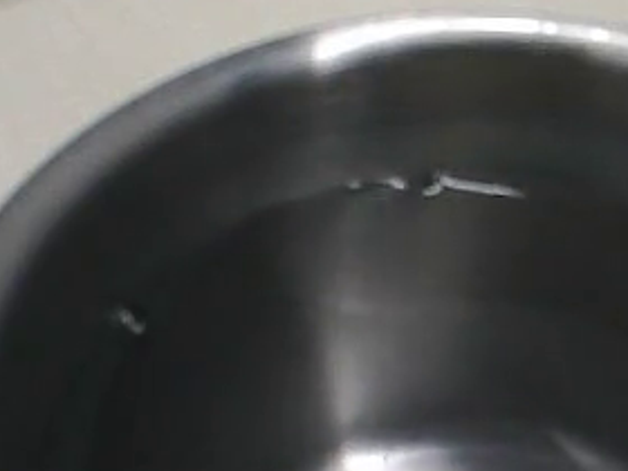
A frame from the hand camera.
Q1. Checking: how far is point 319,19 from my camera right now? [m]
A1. 0.251 metres

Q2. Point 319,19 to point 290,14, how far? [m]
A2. 0.007 metres

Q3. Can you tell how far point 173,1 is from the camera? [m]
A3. 0.257 metres

